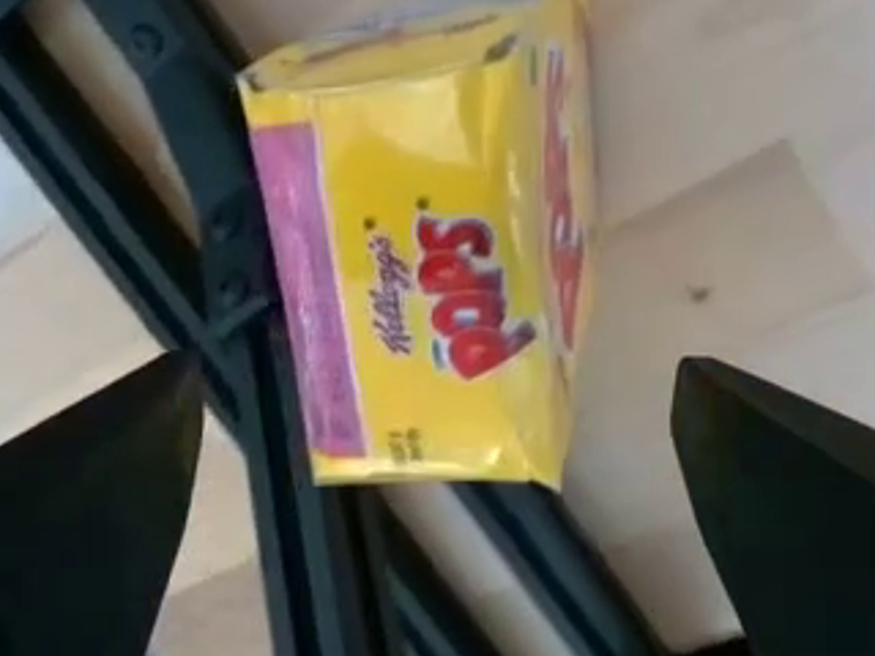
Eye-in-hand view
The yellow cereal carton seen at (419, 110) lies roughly 1.5 inches from the fingertips.
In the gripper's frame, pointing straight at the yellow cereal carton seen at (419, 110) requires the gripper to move up.
